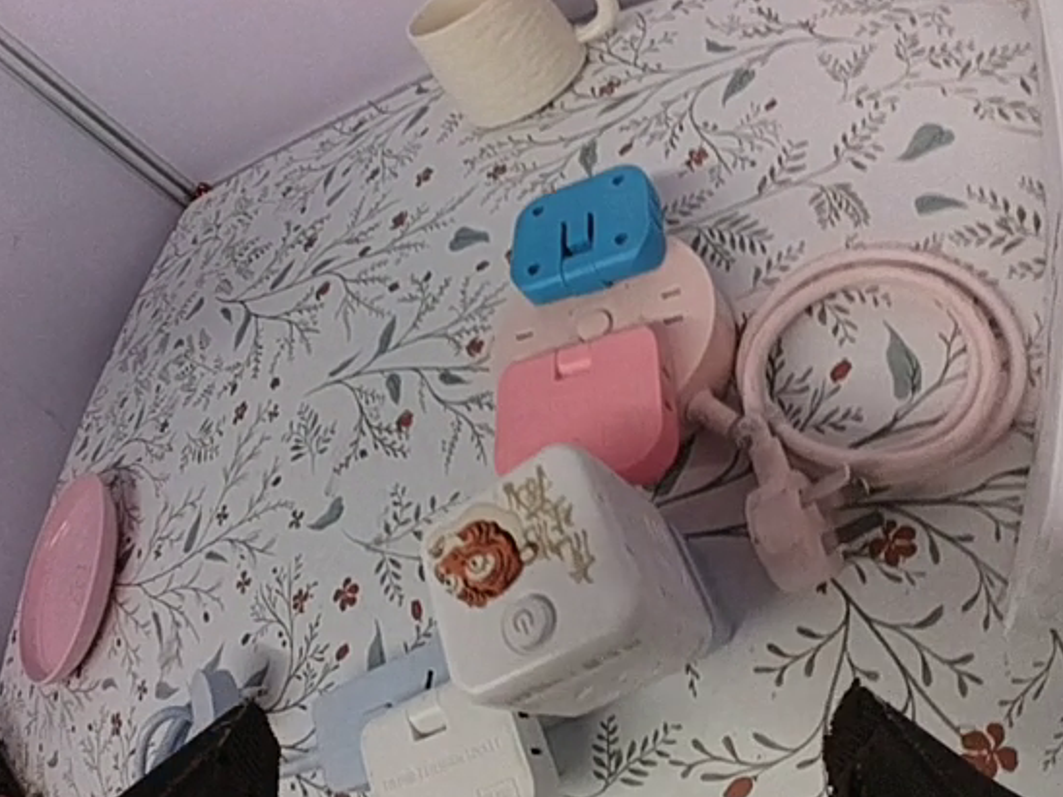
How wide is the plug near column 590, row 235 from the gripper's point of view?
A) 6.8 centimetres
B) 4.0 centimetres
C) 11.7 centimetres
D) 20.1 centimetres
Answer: A)
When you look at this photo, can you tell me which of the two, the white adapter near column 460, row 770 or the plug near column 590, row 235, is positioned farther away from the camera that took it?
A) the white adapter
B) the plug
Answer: B)
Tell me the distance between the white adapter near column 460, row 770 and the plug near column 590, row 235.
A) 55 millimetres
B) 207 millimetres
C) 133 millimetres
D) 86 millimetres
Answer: B)
